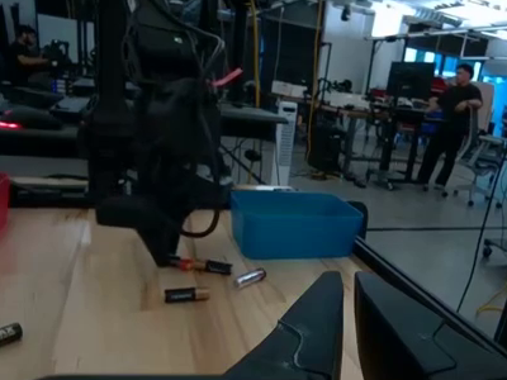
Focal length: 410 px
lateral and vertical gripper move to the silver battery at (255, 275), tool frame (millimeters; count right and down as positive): (-74, 190)
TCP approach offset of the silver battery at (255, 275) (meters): 0.361
